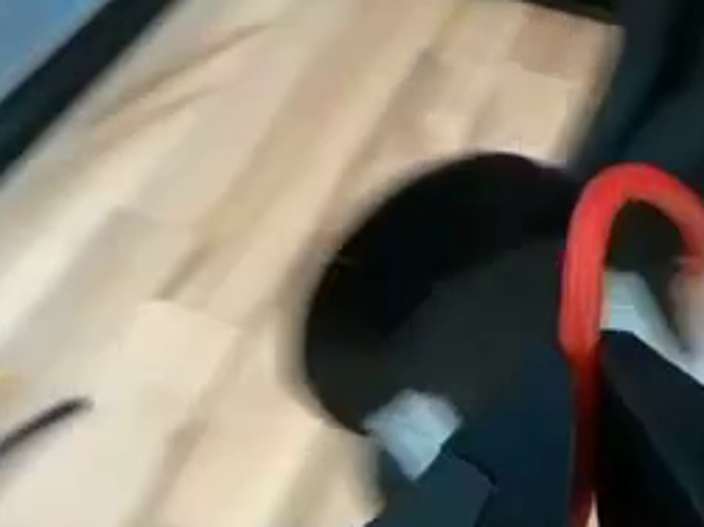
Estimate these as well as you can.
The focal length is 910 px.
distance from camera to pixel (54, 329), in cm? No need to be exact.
38cm.
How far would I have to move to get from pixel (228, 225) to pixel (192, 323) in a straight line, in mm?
54mm.
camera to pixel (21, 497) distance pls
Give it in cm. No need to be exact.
34cm.
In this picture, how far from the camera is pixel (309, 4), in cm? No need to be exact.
52cm.
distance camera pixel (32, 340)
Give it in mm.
382mm.
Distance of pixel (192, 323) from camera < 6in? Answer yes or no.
No.
